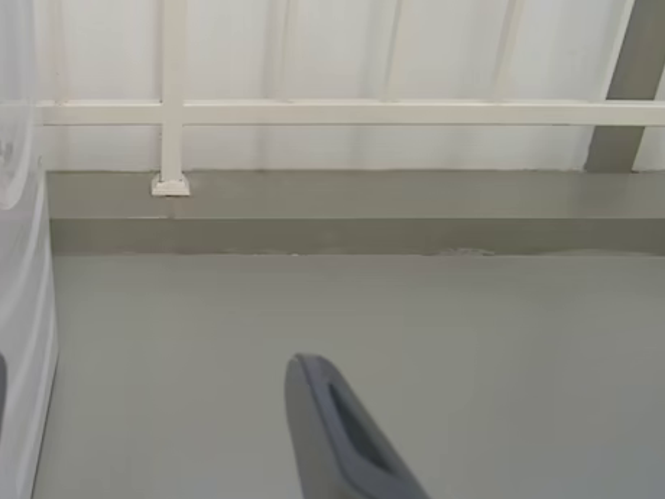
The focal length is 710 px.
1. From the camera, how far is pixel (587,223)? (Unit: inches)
54.3
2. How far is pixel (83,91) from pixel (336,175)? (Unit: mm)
521
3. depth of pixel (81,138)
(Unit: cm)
123.8
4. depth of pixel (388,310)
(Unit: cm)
114.0
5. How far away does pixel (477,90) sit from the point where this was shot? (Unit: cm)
139.2
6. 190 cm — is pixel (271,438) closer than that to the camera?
yes
